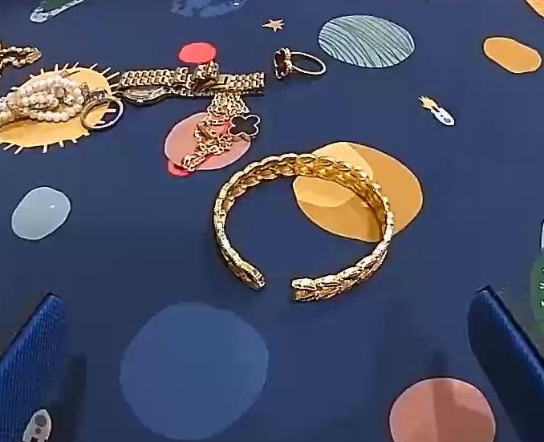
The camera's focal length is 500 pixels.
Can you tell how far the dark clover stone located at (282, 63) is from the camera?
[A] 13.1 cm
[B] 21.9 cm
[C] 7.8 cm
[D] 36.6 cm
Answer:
B
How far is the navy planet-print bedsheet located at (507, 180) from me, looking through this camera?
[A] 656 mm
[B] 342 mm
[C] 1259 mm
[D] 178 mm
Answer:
D
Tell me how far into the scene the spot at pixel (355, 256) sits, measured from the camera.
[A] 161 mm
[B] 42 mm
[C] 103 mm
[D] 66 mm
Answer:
A
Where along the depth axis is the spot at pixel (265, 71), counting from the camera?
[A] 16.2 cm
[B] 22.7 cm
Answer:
B
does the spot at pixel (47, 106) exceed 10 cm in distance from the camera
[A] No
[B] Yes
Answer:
B
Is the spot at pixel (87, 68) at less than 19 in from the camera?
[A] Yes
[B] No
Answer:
A
